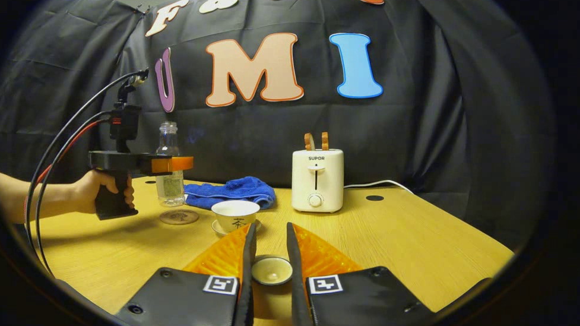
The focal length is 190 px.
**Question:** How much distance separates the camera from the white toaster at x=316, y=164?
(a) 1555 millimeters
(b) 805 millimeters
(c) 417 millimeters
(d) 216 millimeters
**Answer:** c

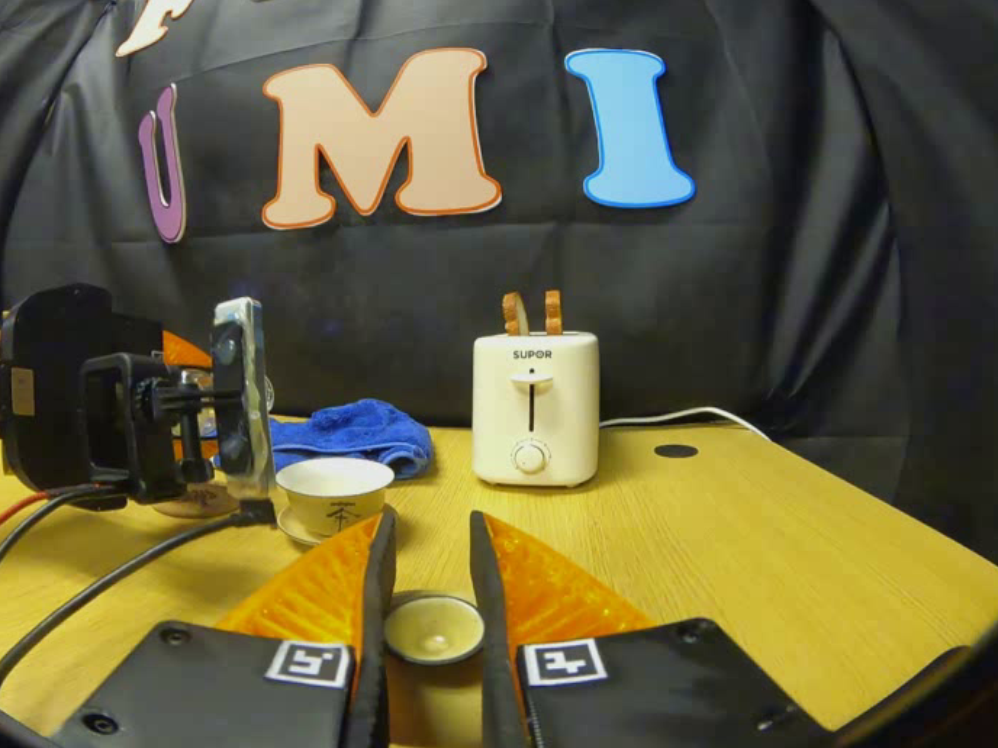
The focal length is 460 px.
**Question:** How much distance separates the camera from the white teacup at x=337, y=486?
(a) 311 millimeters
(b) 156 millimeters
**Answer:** a

